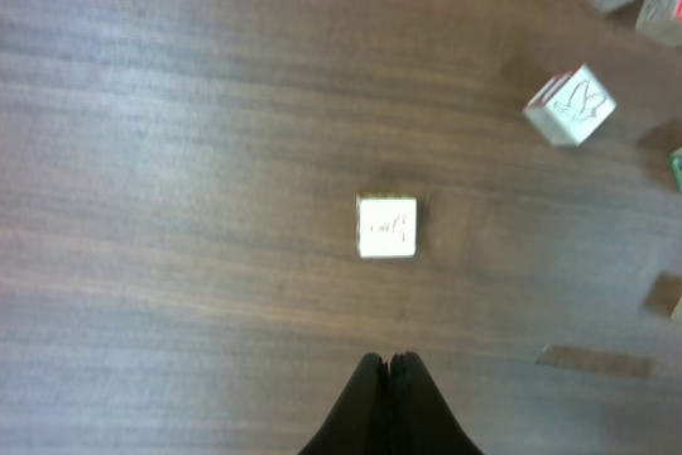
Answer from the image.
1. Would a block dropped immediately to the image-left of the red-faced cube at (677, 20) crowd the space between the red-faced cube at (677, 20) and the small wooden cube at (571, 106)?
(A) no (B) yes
(B) yes
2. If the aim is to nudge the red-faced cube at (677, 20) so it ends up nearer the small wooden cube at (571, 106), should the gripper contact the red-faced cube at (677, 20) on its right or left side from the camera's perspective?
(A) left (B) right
(B) right
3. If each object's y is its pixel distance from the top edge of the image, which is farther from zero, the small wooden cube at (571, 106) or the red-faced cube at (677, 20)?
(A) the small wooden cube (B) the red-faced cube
(A) the small wooden cube
